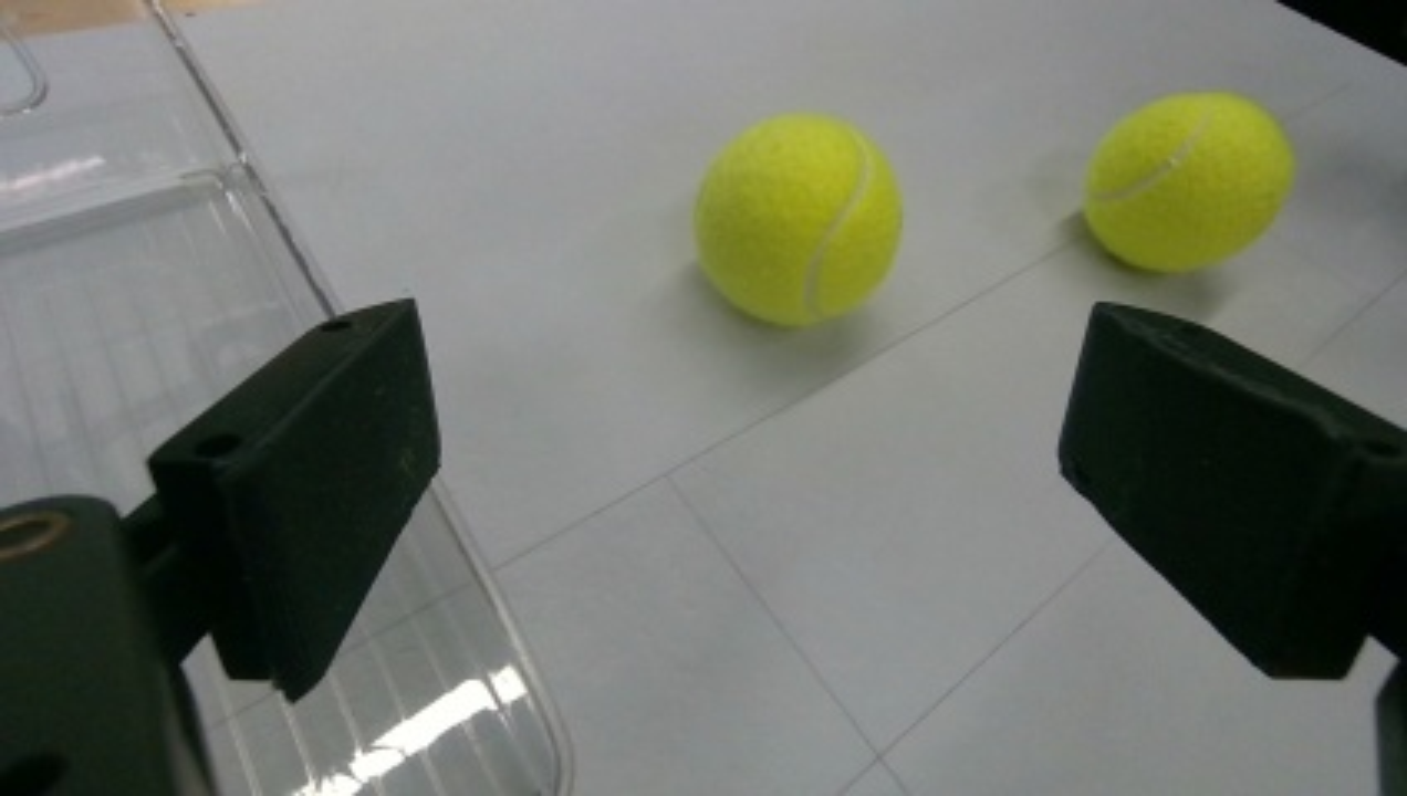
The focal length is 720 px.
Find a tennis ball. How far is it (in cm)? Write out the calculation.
Pixel: (798, 203)
Edge pixels: (778, 117), (818, 318)
Size in the image = sqrt((818 - 778)**2 + (318 - 117)**2) = 205 px
Physical size ~ 6.1 cm
Depth = focal length * physical size / size in the image = 720 * 6.1 / 205 = 21.4 cm
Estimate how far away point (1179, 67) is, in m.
0.417
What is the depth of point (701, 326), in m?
0.243
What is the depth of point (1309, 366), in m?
0.278
